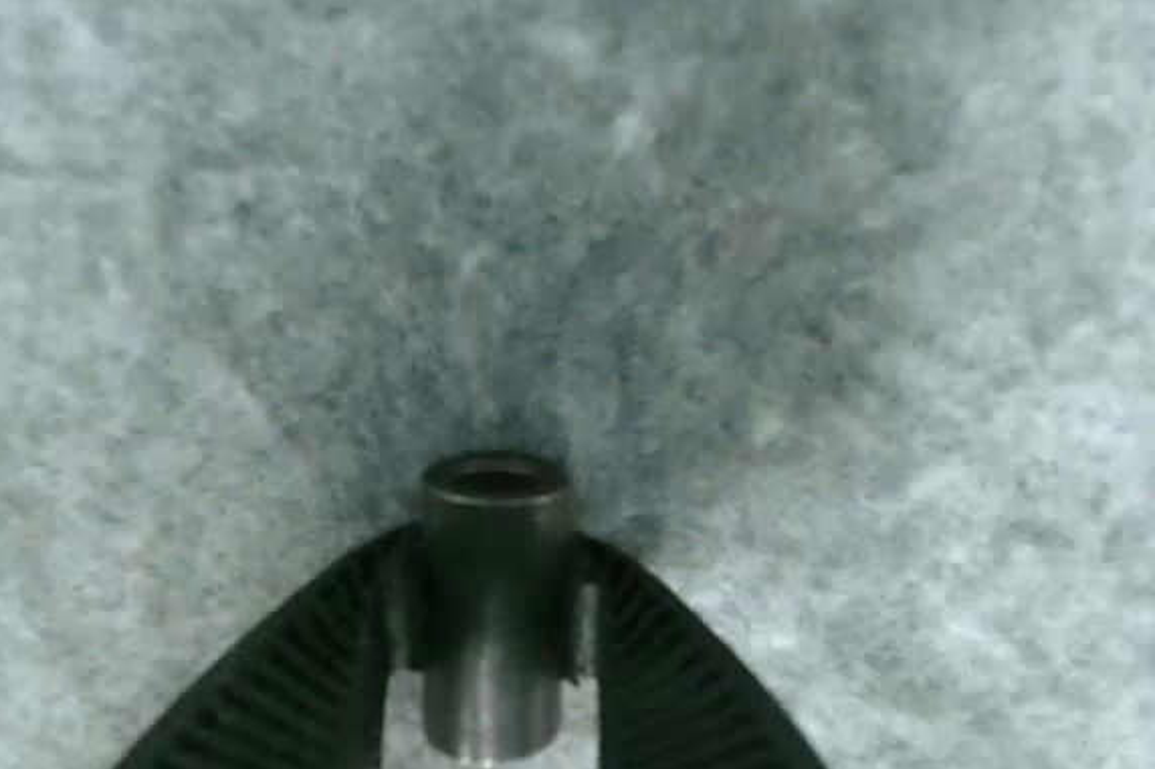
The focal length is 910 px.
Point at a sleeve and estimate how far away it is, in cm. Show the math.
Pixel: (493, 610)
Opposite edges: (462, 452), (516, 758)
Span in pixels = √((516 − 462)² + (758 − 452)²) = 311 px
Real span ≈ 3.6 cm
Distance from the camera = focal length × real span ÷ span in pixels = 910 × 3.6 ÷ 311 = 10.5 cm
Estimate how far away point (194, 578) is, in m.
0.115
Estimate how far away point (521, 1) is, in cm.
10.1
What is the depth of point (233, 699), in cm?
8.8
